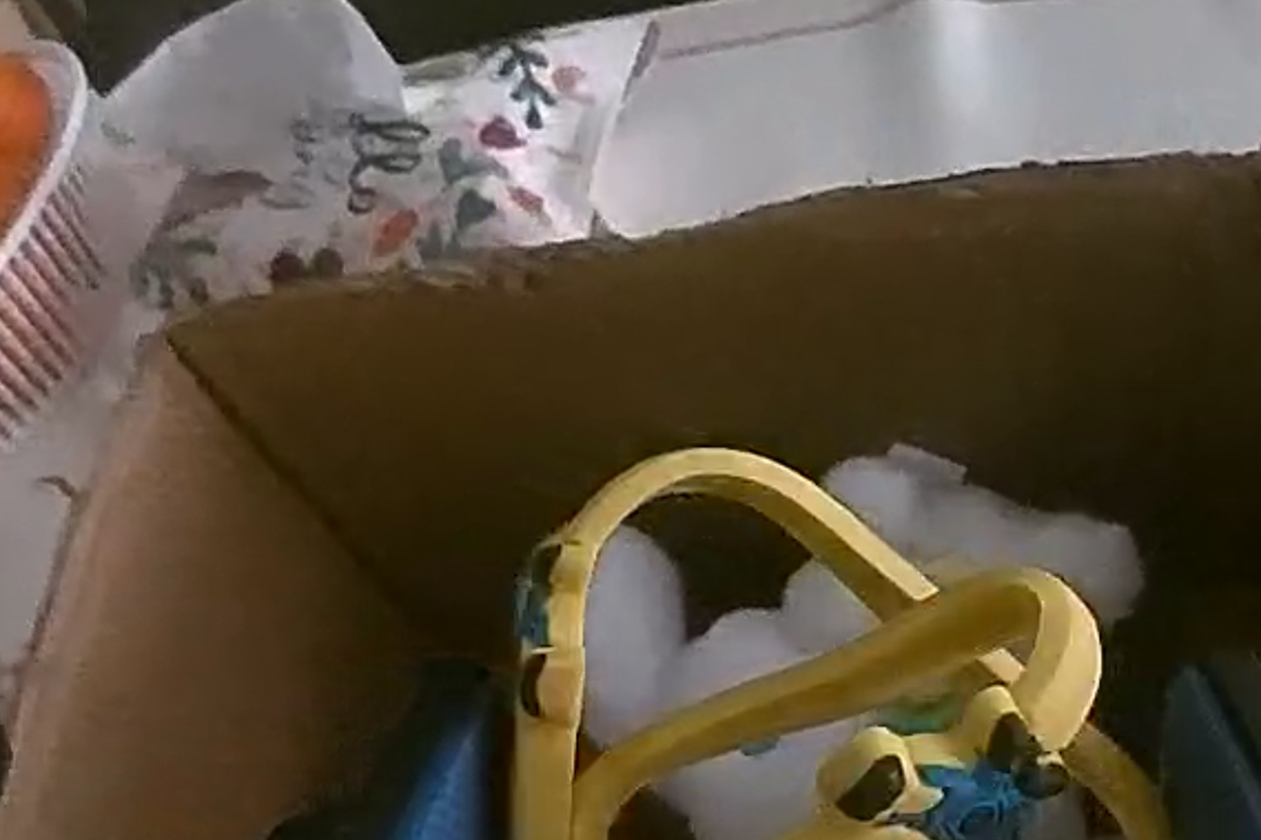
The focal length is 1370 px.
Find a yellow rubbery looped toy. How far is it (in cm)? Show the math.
Pixel: (920, 816)
Edges: (512, 777), (1096, 681)
Size in the image = √((1096 - 512)² + (777 - 681)²) = 592 px
Physical size ≈ 4.9 cm
Distance from the camera = focal length × physical size / size in the image = 1370 × 4.9 / 592 = 11.3 cm
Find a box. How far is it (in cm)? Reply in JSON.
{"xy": [329, 486], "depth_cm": 30.4}
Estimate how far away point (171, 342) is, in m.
0.268
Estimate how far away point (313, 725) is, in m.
0.300
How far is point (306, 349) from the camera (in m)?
0.267
